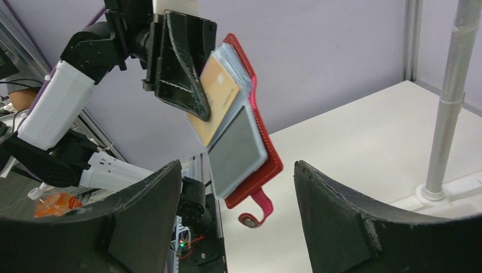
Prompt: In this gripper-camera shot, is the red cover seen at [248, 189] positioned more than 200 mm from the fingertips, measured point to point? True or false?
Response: false

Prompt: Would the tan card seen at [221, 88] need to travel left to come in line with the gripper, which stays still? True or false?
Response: false

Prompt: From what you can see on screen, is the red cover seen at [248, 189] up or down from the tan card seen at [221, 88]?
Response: down

